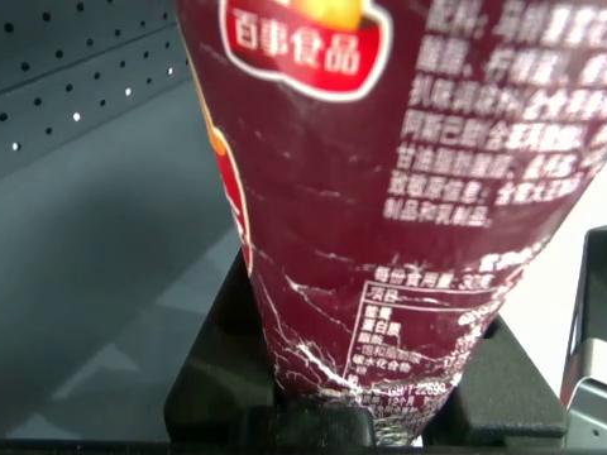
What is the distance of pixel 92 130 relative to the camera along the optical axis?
1.104 feet

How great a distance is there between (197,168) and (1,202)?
0.438 feet

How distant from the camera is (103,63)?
0.32 metres

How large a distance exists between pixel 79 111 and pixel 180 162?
84 millimetres

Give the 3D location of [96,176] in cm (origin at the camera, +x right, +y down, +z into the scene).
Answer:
(-15.2, -3.8, 30.6)

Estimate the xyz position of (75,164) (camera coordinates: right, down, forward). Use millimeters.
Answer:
(-170, -47, 310)

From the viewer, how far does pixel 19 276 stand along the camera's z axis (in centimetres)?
24.2

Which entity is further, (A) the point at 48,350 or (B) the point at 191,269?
(B) the point at 191,269

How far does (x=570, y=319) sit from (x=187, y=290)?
41.0cm

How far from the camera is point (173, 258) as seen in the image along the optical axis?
0.894 ft

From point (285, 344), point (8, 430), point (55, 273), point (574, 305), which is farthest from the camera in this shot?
point (574, 305)

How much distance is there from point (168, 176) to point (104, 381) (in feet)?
0.53

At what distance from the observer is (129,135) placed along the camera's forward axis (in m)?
0.34

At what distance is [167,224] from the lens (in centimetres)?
29.0

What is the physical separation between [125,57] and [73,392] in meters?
0.26

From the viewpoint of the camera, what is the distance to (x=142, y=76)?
35.6 cm

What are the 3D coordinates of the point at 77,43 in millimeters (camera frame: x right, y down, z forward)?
(-160, -130, 294)

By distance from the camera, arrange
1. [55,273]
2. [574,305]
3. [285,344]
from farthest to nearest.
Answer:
[574,305] → [55,273] → [285,344]

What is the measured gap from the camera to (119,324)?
0.772 ft

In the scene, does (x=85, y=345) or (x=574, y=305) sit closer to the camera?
(x=85, y=345)

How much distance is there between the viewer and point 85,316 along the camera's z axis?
0.23 metres

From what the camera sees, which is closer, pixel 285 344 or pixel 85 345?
pixel 285 344

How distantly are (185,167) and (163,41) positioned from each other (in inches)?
4.67
